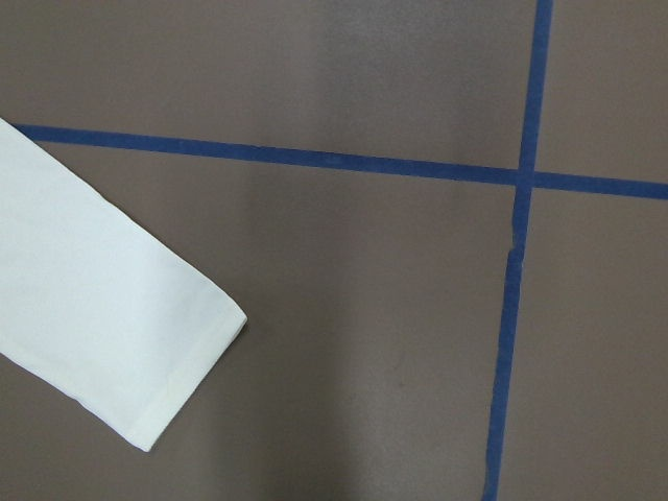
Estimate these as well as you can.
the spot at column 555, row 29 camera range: 30.0 centimeters
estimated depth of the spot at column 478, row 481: 31.2 centimeters
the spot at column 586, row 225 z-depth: 30.3 centimeters
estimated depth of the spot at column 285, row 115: 31.1 centimeters
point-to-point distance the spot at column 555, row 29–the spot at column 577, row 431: 25.4 centimeters
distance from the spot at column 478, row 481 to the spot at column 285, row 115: 26.8 centimeters
